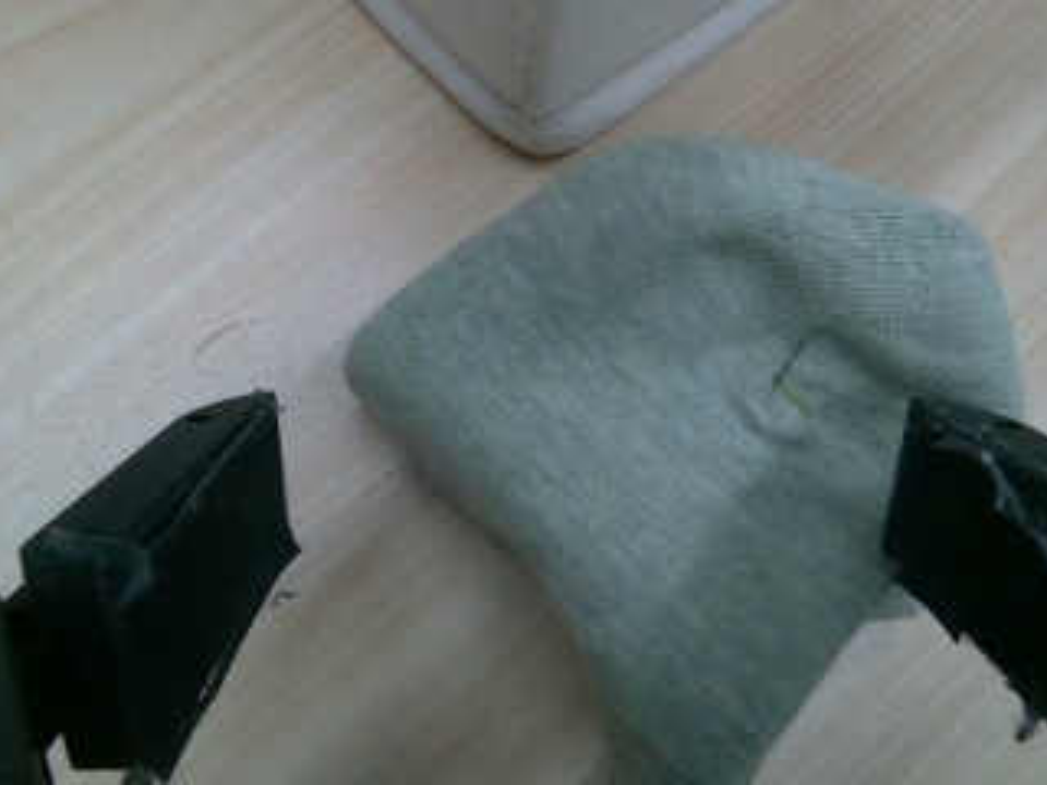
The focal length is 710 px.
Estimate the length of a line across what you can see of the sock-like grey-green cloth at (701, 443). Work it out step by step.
Real span ≈ 7.5 cm
Edge pixels: (530, 565), (984, 244)
Apparent span = √((984 - 530)² + (565 - 244)²) = 556 px
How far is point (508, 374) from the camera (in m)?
0.106
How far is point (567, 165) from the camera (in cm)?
14.1
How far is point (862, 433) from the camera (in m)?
0.099
